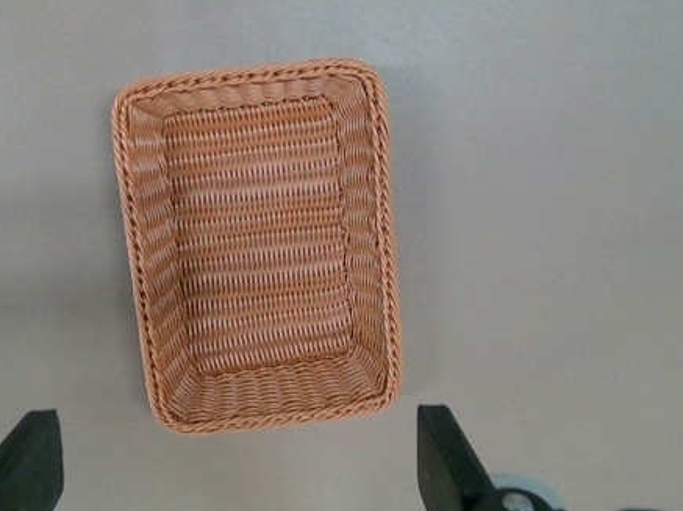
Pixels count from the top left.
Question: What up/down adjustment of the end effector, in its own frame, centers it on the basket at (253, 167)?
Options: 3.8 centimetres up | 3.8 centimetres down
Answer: 3.8 centimetres up

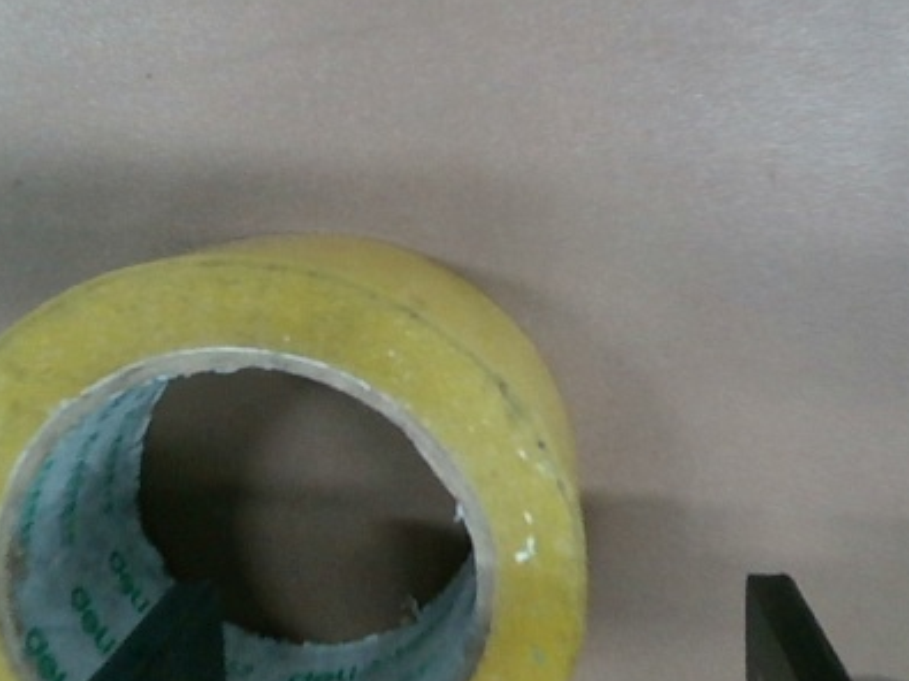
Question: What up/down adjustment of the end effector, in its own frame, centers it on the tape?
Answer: 1.1 centimetres up

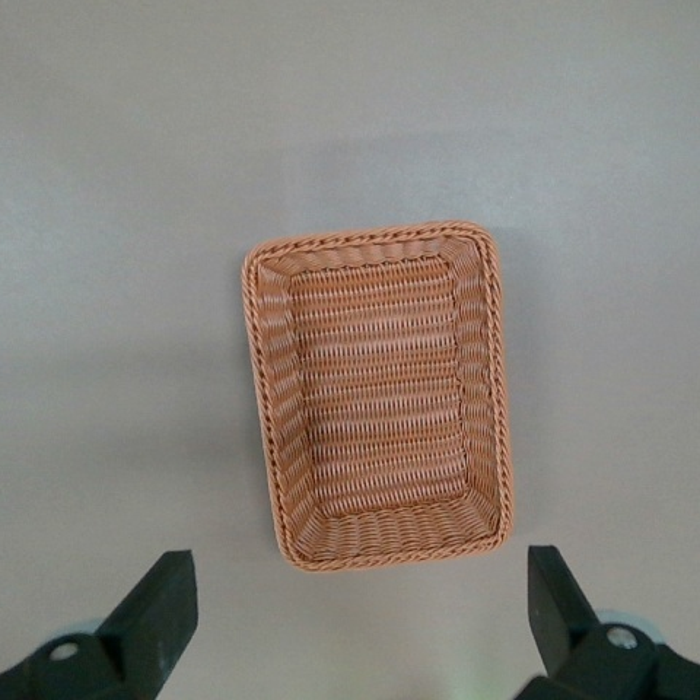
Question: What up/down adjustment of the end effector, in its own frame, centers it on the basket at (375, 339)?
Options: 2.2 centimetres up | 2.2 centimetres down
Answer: 2.2 centimetres up

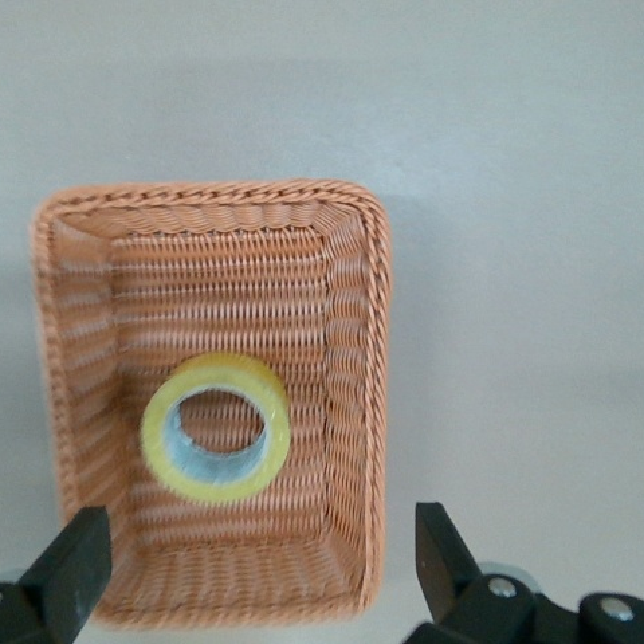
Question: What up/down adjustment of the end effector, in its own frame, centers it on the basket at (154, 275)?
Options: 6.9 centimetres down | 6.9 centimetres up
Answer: 6.9 centimetres up

